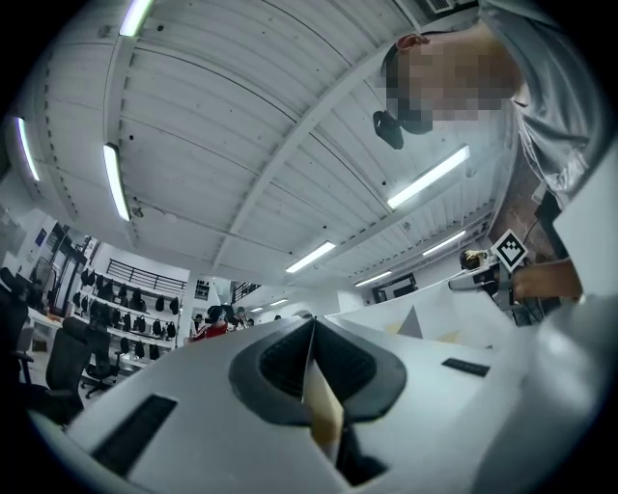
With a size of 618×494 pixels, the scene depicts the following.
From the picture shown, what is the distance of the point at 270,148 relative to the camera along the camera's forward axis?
4.324 ft

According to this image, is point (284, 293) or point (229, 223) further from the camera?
point (284, 293)

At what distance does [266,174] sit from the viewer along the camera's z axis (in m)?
1.384

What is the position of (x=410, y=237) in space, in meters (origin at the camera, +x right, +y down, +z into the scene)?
(2.449, -0.314, 3.274)

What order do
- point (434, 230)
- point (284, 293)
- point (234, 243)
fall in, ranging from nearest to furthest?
point (234, 243), point (434, 230), point (284, 293)

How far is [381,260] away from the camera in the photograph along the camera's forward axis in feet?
13.858

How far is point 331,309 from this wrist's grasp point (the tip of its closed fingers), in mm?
4570

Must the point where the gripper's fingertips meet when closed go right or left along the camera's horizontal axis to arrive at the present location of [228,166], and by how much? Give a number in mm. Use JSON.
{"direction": "left", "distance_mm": 969}

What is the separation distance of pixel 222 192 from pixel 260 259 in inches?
71.17

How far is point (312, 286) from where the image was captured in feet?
15.967

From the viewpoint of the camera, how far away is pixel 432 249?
3286 millimetres

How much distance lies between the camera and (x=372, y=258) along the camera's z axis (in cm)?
393.7

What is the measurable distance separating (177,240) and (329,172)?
3.032m

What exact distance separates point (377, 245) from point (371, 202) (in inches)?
59.71

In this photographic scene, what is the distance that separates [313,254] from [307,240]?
47.7 cm

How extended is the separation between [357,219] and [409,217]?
1171 millimetres

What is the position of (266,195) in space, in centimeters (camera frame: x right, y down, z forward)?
(-61.2, -73.1, 182.4)

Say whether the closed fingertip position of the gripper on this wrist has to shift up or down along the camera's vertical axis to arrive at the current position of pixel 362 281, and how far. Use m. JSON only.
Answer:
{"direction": "down", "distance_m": 0.932}

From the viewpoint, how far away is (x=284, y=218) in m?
2.241

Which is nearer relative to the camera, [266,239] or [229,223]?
[229,223]

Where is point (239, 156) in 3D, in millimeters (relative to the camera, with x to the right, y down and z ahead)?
(-793, -1017, 1331)

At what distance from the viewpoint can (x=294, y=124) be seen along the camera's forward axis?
1.148m

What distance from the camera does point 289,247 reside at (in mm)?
2949

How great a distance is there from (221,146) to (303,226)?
164.0 centimetres

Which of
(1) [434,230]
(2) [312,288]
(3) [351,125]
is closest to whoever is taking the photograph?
(3) [351,125]

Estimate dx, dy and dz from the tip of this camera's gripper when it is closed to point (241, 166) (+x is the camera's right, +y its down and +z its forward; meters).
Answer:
(-0.816, -1.007, 1.320)

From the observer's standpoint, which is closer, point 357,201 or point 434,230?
point 357,201
